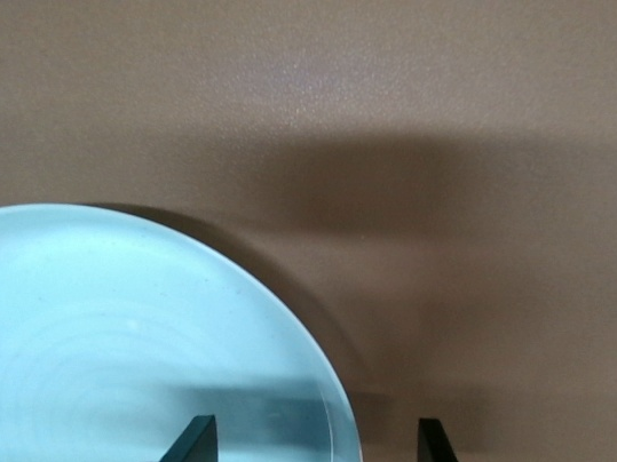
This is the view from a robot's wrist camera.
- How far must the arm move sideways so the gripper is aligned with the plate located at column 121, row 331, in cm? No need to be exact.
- Left by 7 centimetres.
